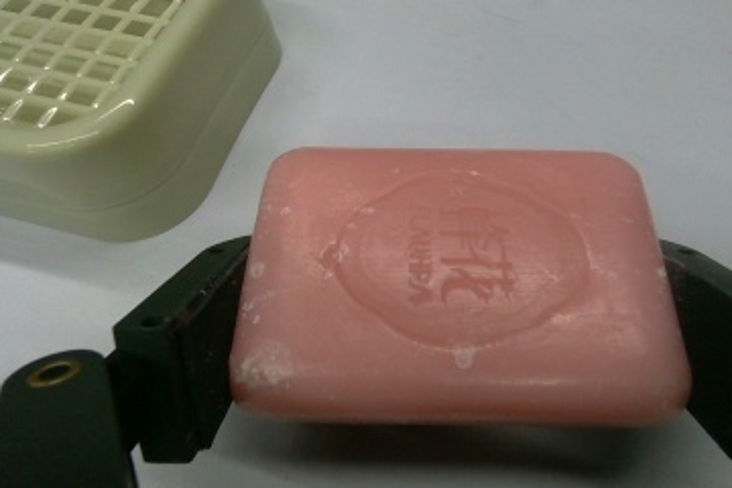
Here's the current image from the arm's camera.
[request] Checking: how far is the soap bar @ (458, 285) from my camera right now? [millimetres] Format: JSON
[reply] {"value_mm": 69}
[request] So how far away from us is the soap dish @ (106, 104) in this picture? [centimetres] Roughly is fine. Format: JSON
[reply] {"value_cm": 9}
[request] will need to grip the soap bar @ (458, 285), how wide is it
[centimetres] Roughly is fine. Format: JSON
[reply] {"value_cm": 5}
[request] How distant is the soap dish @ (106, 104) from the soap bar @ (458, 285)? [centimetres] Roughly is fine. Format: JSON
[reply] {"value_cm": 8}
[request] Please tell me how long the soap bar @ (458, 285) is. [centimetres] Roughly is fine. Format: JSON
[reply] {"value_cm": 7}
